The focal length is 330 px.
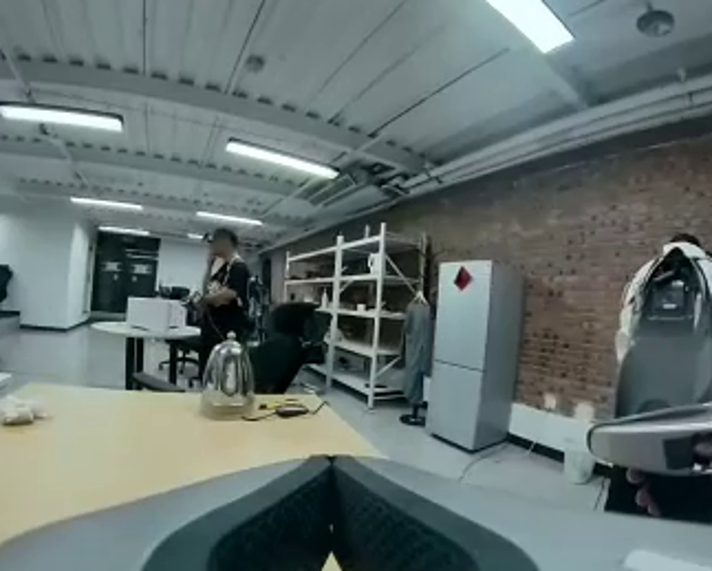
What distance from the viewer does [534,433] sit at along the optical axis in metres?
2.49

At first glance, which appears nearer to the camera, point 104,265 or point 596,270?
point 596,270

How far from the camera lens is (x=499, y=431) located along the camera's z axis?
101.70 inches

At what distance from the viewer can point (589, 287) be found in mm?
2322

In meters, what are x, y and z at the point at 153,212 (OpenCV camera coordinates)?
(-3.250, -1.211, 4.743)

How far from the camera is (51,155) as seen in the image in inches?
118.74

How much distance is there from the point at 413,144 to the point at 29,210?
20.565 feet

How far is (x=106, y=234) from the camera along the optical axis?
456.2 centimetres

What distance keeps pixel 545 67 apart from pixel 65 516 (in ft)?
9.23

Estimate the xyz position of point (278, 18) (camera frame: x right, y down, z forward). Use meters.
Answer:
(-0.462, -1.734, 1.789)

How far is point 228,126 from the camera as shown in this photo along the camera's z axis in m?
3.11

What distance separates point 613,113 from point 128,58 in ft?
11.76

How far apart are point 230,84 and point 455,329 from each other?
2.77 m

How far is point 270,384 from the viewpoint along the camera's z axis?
128.4 cm

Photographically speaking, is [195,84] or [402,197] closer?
[195,84]

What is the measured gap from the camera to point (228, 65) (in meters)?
2.21

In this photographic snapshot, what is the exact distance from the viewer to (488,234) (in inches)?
123.03

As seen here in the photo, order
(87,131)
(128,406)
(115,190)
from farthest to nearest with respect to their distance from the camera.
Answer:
(115,190), (87,131), (128,406)

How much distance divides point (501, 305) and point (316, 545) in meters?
2.70

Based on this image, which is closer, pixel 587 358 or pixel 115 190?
pixel 587 358

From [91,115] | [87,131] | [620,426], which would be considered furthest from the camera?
[87,131]

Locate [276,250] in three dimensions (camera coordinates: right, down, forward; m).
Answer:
(-1.299, -0.590, 5.340)

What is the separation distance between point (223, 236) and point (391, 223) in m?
2.41
